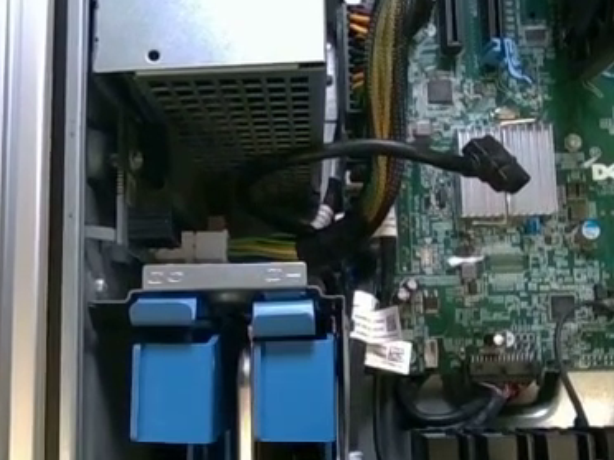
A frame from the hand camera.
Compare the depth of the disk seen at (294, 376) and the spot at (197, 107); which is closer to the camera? Going with the disk seen at (294, 376).
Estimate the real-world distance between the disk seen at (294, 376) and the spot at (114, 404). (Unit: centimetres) Roughly 5.4 centimetres.
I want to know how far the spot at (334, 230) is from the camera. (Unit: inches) 9.8 inches from the camera.
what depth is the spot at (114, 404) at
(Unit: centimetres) Looks like 17.9 centimetres.
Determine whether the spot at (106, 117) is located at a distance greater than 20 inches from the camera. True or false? False.
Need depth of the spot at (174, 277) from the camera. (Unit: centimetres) Estimated at 17.3 centimetres.
